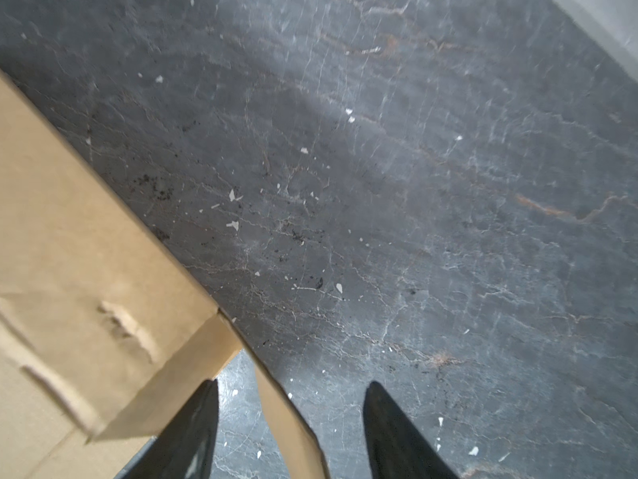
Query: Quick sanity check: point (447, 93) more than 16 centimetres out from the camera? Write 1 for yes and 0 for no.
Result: 1
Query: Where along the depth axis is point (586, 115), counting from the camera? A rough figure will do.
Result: 30 centimetres.
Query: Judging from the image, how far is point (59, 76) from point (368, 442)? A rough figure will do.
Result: 32 centimetres.
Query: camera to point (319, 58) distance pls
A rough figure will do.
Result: 25 centimetres.
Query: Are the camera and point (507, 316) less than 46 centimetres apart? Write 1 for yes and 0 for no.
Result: 1
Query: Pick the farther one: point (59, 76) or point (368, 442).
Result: Point (59, 76).
